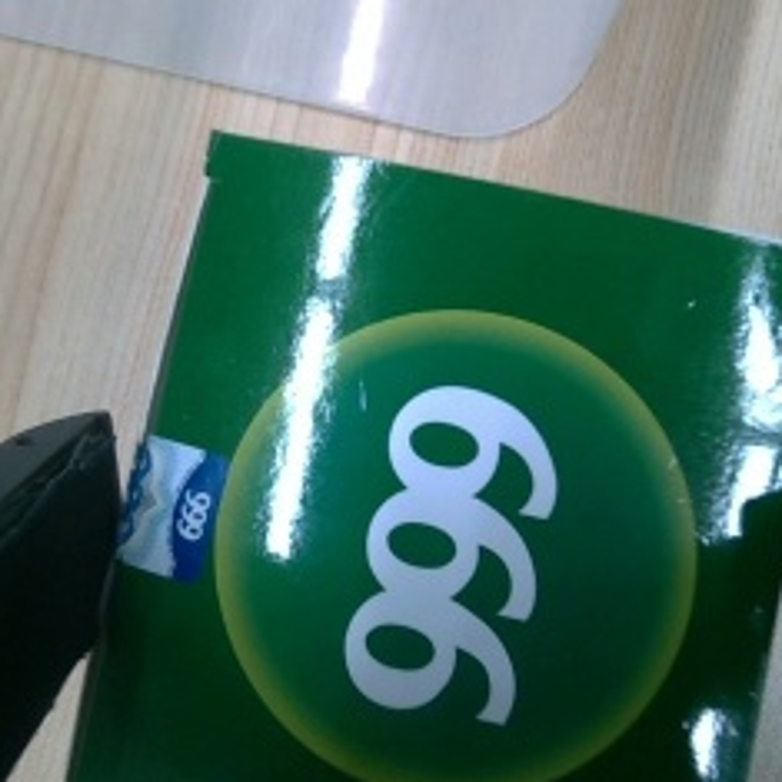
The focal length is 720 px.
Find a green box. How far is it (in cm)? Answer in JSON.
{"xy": [464, 487], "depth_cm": 8.2}
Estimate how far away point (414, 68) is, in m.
0.16
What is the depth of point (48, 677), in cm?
7.2
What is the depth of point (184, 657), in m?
0.08
